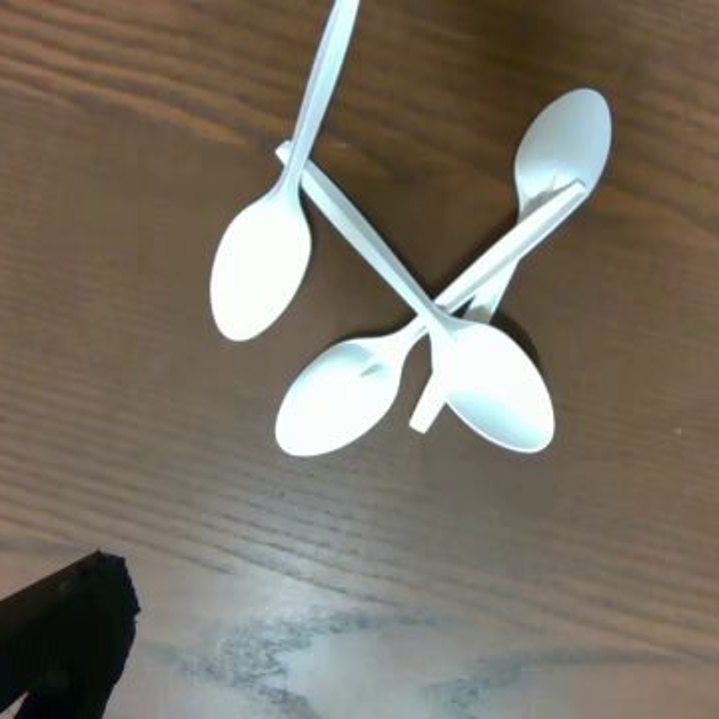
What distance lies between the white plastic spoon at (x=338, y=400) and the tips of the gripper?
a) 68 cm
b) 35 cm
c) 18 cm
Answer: c)
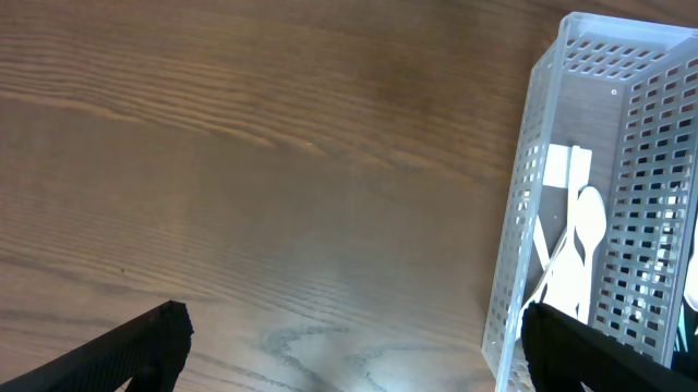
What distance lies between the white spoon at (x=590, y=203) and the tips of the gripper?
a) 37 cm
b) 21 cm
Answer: a)
